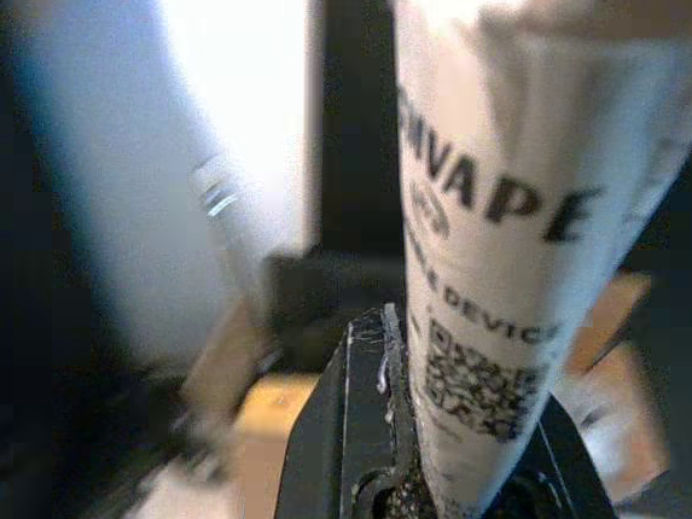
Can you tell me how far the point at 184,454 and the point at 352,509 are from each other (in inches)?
38.71

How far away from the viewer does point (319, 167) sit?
0.591 meters

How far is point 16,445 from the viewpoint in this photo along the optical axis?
31.80 inches

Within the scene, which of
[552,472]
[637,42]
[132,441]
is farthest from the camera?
[132,441]

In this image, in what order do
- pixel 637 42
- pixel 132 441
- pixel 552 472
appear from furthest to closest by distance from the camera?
pixel 132 441 → pixel 552 472 → pixel 637 42

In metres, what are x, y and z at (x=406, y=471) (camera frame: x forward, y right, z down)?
(0.061, 0.008, 0.027)

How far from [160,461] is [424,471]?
3.284 ft

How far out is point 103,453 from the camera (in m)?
0.939

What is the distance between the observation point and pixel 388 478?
60 mm

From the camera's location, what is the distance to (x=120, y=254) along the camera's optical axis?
811 mm

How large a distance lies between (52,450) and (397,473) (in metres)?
1.013

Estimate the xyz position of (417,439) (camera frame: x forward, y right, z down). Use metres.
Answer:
(0.063, 0.009, 0.024)

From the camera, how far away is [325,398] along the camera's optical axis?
0.073 metres

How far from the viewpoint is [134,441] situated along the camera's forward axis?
946 millimetres

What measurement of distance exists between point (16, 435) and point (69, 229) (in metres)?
0.349

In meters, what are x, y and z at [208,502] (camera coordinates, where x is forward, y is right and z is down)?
(0.854, -0.244, 0.431)

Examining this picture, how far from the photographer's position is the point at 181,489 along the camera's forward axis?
2.887 ft

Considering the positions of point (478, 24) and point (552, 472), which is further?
point (552, 472)

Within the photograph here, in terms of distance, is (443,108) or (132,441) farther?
(132,441)

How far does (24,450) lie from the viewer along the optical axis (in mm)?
820

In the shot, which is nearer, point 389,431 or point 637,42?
point 637,42

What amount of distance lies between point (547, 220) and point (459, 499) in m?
0.036
